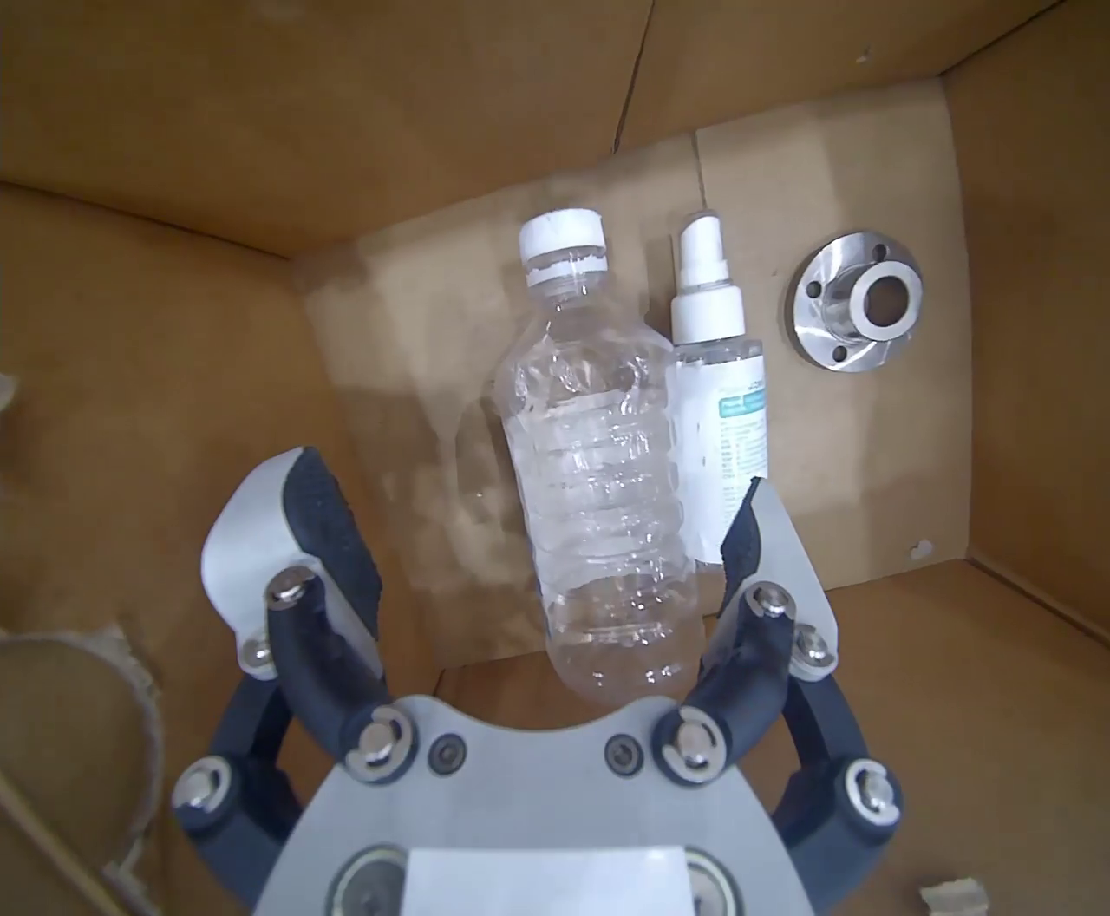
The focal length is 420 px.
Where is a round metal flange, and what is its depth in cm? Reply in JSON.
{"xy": [853, 310], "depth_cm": 16.0}
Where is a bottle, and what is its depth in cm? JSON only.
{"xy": [579, 392], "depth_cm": 14.1}
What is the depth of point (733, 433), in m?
0.159
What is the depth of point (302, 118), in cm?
9.8
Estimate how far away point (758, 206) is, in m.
0.167
